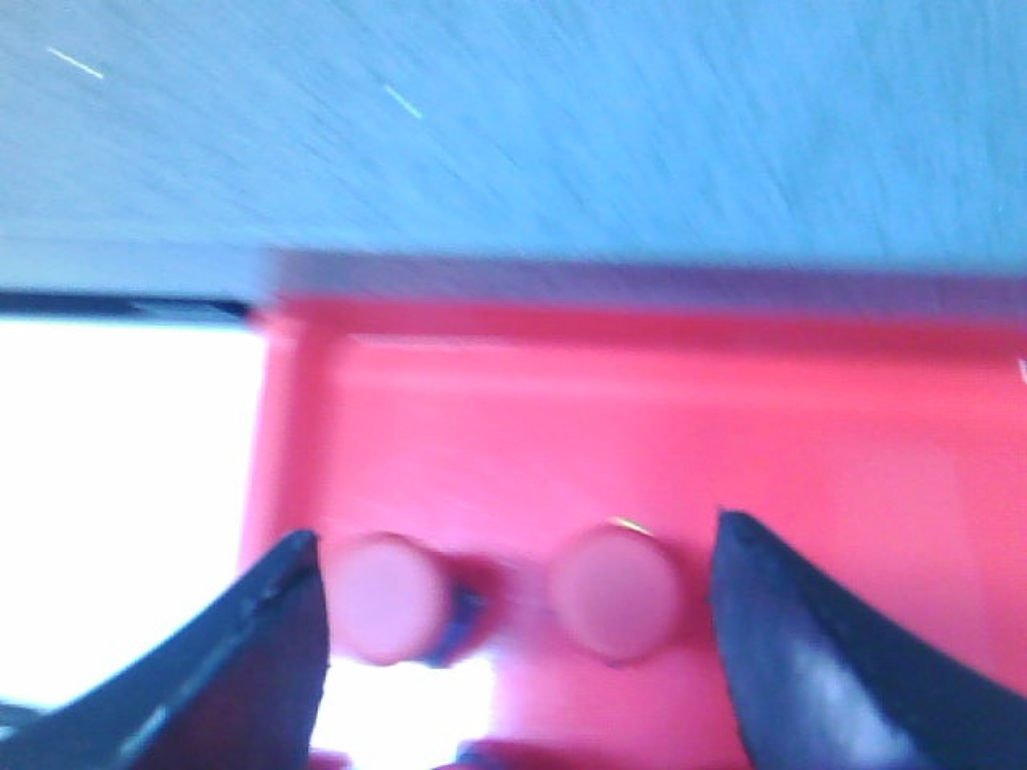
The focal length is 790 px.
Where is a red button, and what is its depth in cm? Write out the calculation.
Position in the image: (615, 581)
Endpoints: (575, 543), (662, 645)
Size in the image = √((662 - 575)² + (645 - 543)²) = 134 px
Real size ≈ 3.6 cm
Depth = focal length × real size / size in the image = 790 × 3.6 / 134 = 21.2 cm
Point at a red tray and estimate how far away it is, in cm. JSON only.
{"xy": [487, 433], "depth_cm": 32.0}
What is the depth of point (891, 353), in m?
0.301
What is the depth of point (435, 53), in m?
0.270
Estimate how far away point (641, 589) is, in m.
0.225
